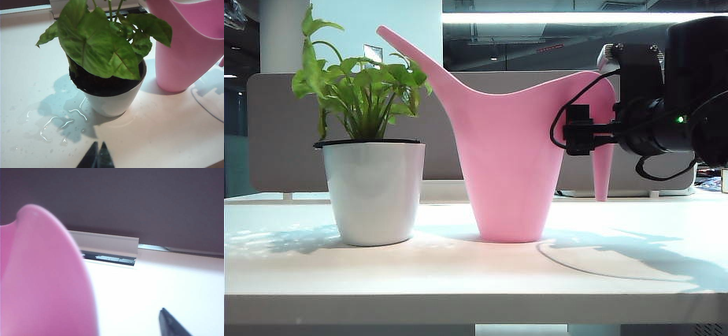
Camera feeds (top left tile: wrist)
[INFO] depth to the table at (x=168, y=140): 34 cm
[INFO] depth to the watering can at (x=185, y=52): 29 cm
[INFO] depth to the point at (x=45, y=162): 30 cm
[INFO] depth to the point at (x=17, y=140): 33 cm
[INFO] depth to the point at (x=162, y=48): 32 cm
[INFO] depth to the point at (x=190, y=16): 34 cm
